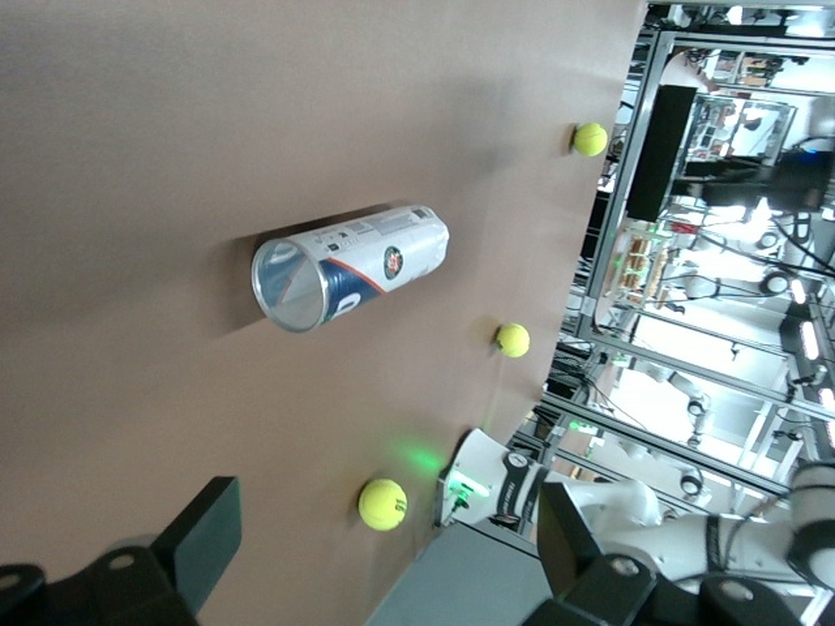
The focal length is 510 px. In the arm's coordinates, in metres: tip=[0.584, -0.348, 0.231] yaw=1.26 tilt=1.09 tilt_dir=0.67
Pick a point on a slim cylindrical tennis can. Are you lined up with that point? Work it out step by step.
Slim cylindrical tennis can: pixel (317, 274)
Where the gripper would land, going straight down: (26, 310)
Offset right in the image ≈ 0.159 m
Offset up in the image ≈ -0.041 m, ignoring height (the point only appears above the landing spot because of the viewpoint)
Image right, in the arm's axes = (cos(yaw), sin(yaw)) = (cos(1.26), sin(1.26)) = (0.306, 0.952)
Image up, in the arm's axes = (-sin(yaw), cos(yaw)) = (-0.952, 0.306)
Move = offset right × image right + offset up × image up = 0.159 × (0.306, 0.952) + (-0.041) × (-0.952, 0.306) = (0.088, 0.139) m
New position = tip + move = (0.584, -0.348) + (0.088, 0.139) = (0.672, -0.209) m
Length of the move = √(0.088² + 0.139²) = 0.165 m
Lined up (within 0.02 m)? 0.165 ≥ 0.02, so no
